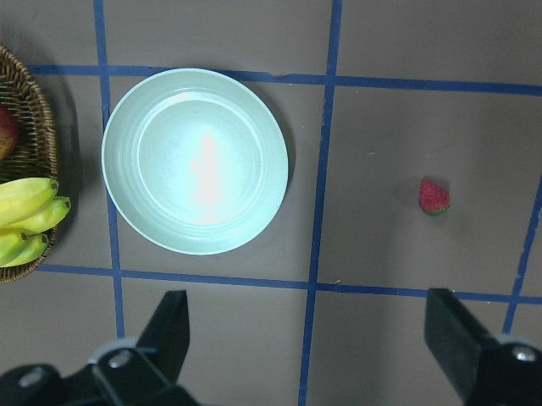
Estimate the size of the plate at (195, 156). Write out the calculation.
True span ≈ 19.5 cm
Edges: (194, 69), (194, 254)
Apparent span = 254 − 69 = 185 px
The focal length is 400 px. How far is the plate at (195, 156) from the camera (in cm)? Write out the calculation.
Depth = focal length × true span / apparent span = 400 × 19.5 / 185 = 42.2 cm
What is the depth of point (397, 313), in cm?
47.9
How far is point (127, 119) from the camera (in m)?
0.41
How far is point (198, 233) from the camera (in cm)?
44.7
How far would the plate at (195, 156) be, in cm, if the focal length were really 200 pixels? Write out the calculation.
Depth = focal length × true span / apparent span = 200 × 19.5 / 185 = 21.1 cm
